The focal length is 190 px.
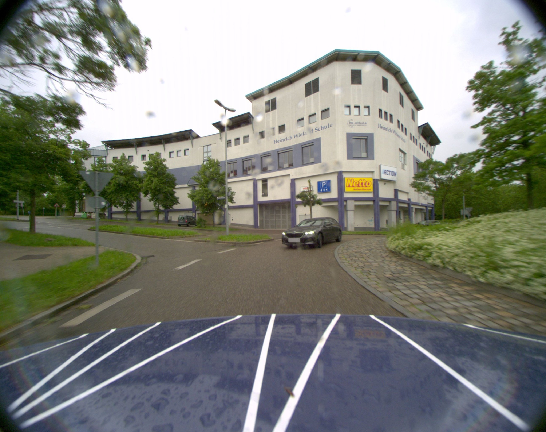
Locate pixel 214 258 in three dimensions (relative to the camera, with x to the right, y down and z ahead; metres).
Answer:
(-2.54, 1.71, 8.13)

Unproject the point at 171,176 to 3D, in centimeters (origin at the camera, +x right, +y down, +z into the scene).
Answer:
(-1767, -720, 3318)

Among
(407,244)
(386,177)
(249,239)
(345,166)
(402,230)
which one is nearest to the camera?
(407,244)

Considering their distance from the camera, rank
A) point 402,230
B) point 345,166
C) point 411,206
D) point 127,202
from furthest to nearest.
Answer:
point 127,202 > point 411,206 > point 345,166 > point 402,230

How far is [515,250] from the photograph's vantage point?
141 inches

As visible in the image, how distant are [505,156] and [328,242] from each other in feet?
27.3

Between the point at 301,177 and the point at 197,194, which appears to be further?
the point at 301,177

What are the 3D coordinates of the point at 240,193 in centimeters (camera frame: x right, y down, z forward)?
(-604, -447, 3454)

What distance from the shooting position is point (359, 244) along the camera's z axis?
865cm

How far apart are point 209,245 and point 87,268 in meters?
6.93

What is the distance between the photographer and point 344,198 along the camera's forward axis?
24.8 m

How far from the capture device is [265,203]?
104 feet

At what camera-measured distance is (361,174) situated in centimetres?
2522

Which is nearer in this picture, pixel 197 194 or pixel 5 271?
pixel 5 271

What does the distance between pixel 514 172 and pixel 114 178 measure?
4743cm

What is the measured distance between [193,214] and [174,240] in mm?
25194

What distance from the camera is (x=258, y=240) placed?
44.5 feet

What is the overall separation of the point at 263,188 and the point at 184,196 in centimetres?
1814

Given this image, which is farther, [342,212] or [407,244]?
[342,212]

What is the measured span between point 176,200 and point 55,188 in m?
21.9

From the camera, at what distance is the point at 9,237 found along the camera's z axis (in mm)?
12331

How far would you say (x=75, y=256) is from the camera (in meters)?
8.75

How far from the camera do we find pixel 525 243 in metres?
4.07
